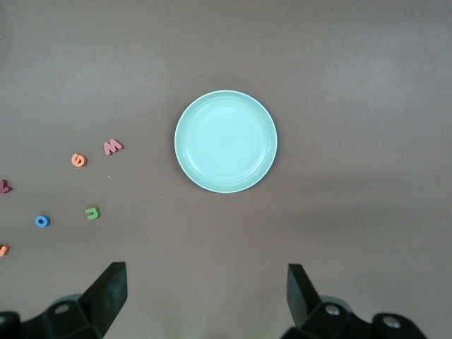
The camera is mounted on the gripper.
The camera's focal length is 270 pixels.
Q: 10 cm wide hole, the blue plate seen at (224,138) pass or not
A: No
